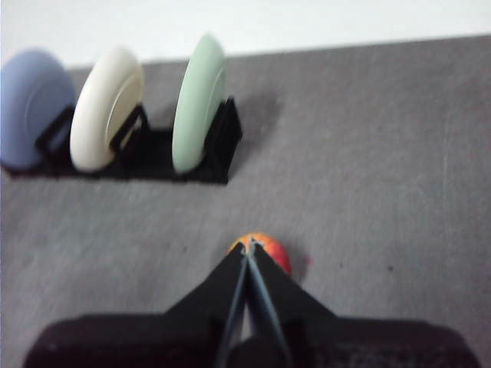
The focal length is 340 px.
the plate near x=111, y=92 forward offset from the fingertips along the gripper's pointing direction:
36.3 centimetres
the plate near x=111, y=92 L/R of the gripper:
left
